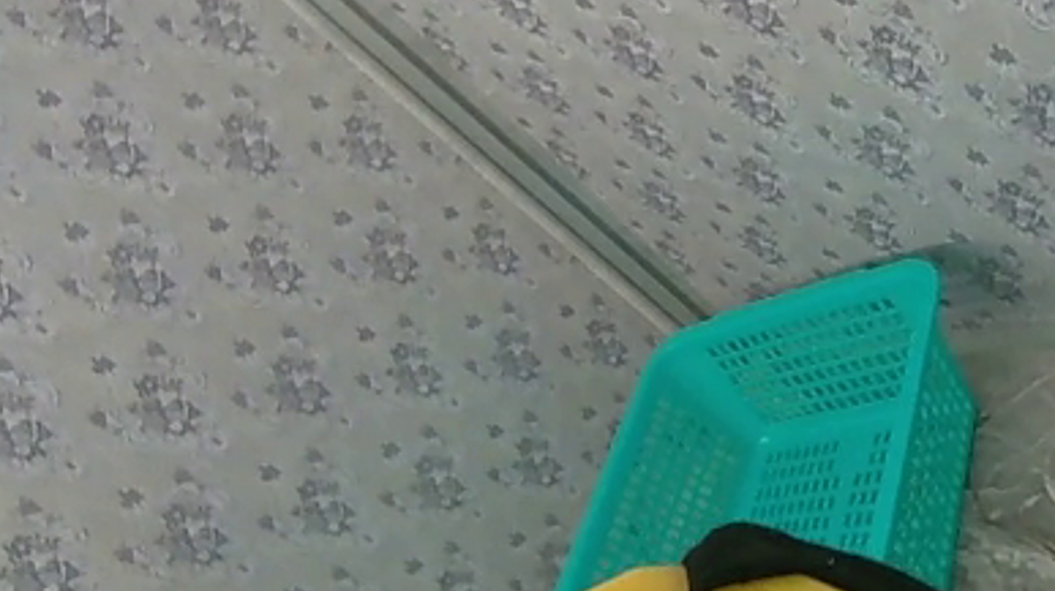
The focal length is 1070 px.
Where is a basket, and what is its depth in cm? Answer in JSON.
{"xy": [808, 415], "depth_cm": 78.1}
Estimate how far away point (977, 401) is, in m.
0.695
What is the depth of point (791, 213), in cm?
76.2
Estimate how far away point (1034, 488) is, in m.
0.620
